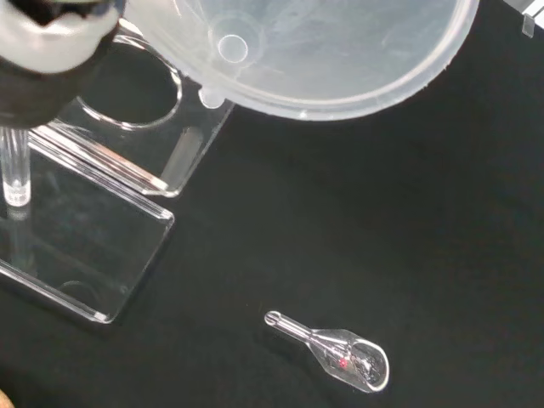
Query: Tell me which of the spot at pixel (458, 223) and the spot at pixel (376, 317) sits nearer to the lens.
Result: Looks like the spot at pixel (376, 317).
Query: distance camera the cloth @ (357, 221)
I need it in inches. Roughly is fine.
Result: The cloth @ (357, 221) sits about 19 inches away.
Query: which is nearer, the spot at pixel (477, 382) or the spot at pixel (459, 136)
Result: Closer: the spot at pixel (477, 382)
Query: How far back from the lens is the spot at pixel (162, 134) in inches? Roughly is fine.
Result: It's 9 inches away.
